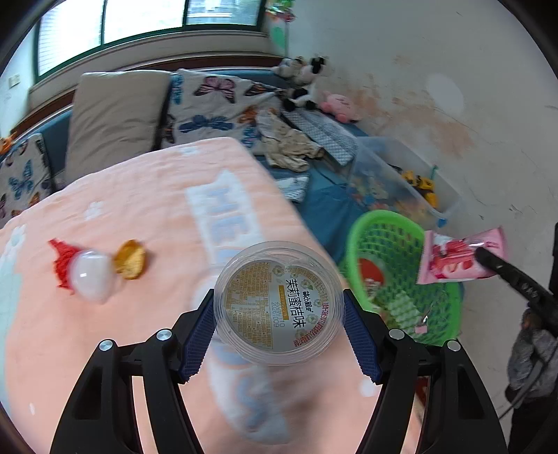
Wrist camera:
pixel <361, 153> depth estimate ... 0.73 m
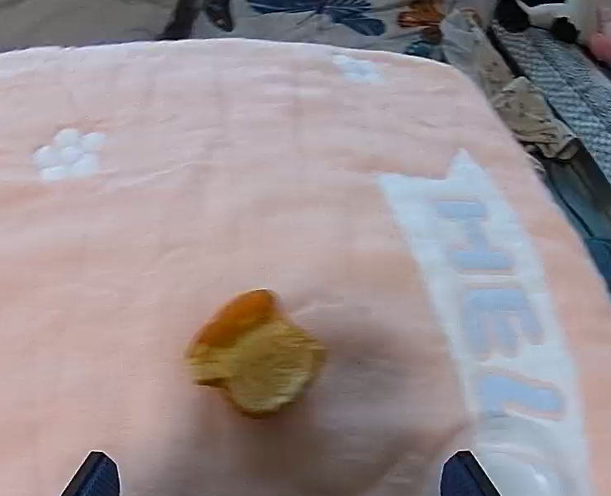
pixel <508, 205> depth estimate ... 0.33 m
